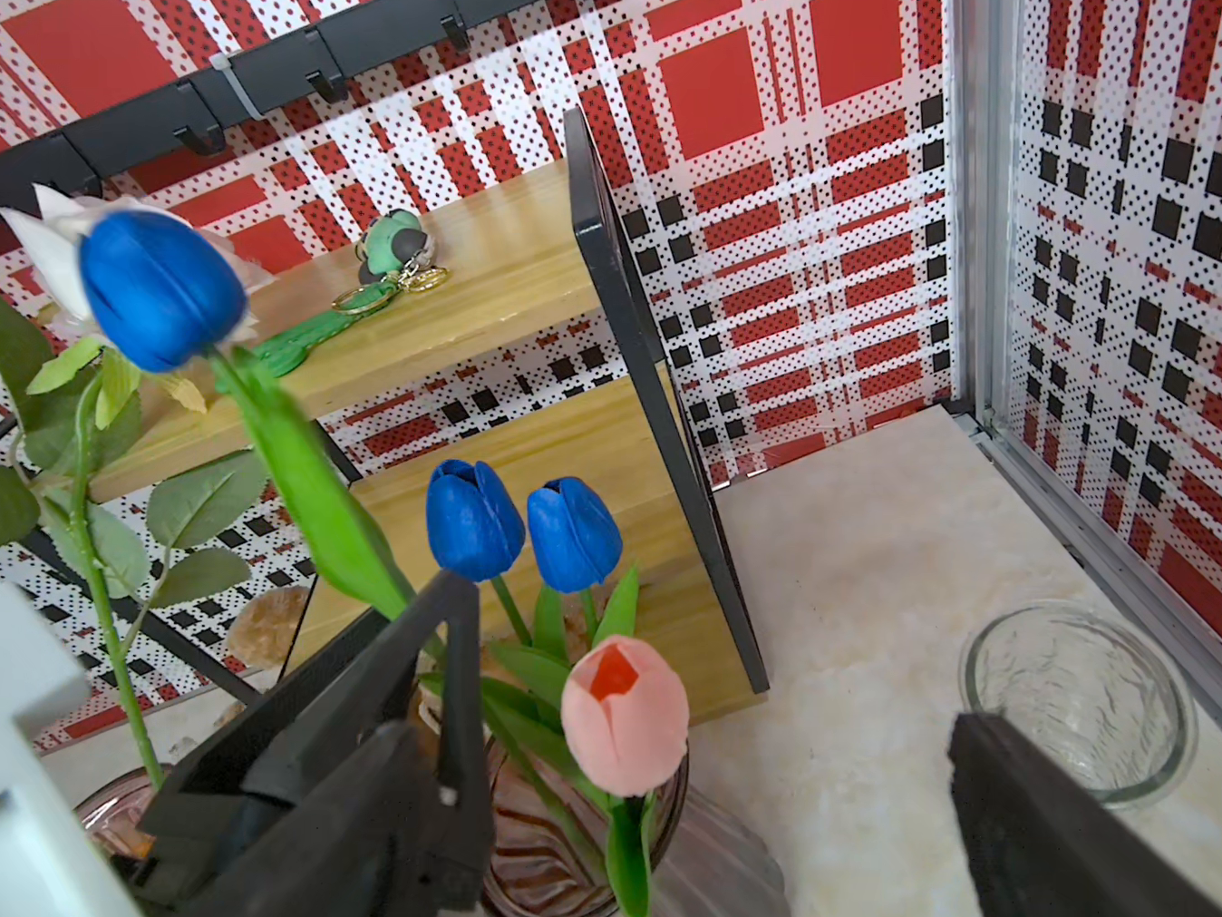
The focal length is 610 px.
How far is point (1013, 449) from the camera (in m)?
0.631
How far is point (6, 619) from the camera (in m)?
0.129
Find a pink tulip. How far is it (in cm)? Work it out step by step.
Pixel: (627, 710)
Opposite edges: (578, 662), (672, 774)
Size in the image = √((672 - 578)² + (774 - 662)²) = 146 px
Physical size ≈ 3.8 cm
Depth = focal length × physical size / size in the image = 610 × 3.8 / 146 = 15.9 cm
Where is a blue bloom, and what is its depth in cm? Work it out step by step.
Pixel: (579, 544)
Opposite edges: (557, 479), (590, 585)
Size in the image = √((590 - 557)² + (585 - 479)²) = 111 px
Physical size ≈ 4.0 cm
Depth = focal length × physical size / size in the image = 610 × 4.0 / 111 = 22.0 cm
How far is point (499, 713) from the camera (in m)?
0.251
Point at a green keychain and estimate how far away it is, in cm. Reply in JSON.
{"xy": [398, 249], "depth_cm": 32.2}
